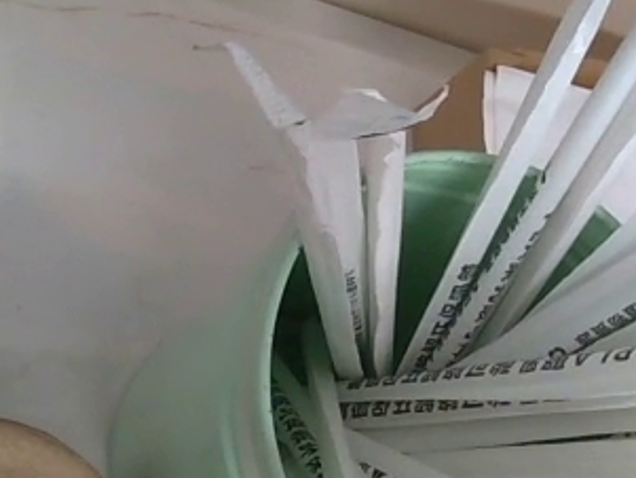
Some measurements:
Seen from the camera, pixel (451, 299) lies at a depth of 19cm.
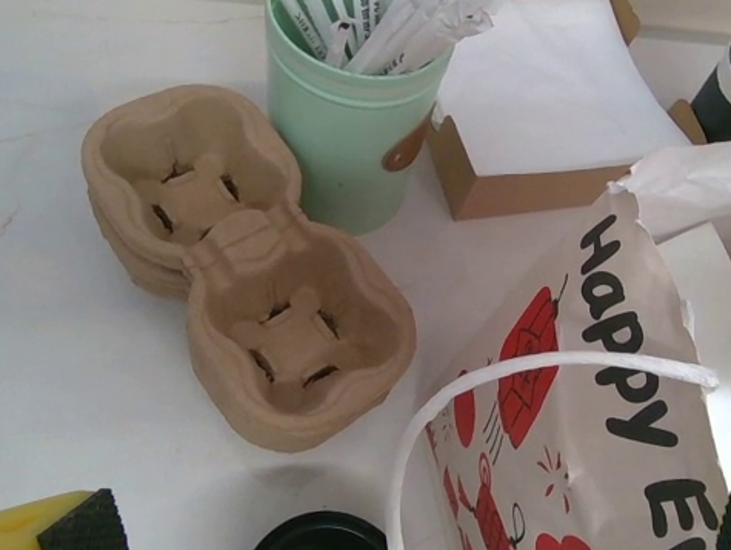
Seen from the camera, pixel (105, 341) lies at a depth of 39cm.
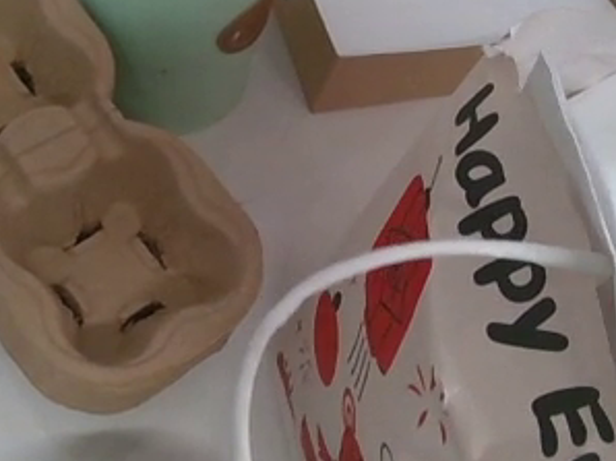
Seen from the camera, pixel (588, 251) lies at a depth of 17cm.
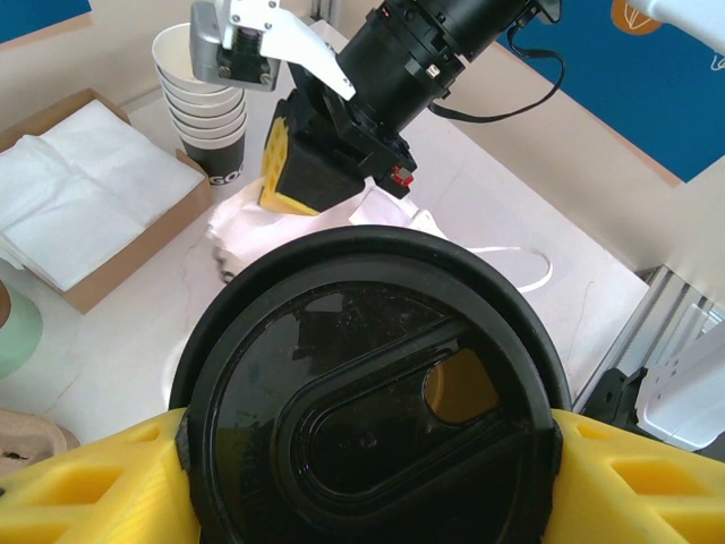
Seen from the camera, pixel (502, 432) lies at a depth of 9cm.
